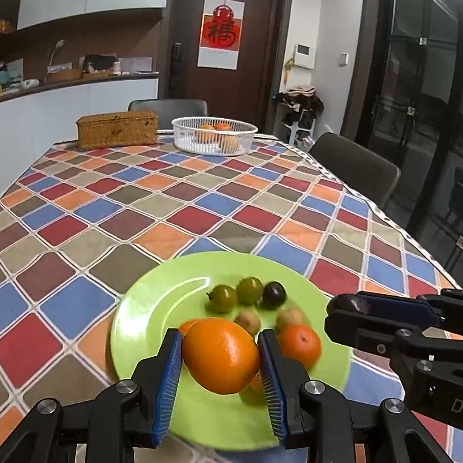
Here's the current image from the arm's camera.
Measured side to side, is the orange at column 221, row 357 larger than 7.3cm?
(A) No
(B) Yes
-> A
I need to know which of the green plate and the wicker box at column 123, row 128 is farther from the camera.
(A) the wicker box
(B) the green plate
-> A
Find the distance between the white basket and the camera.
(A) 70.0cm
(B) 131.4cm
-> A
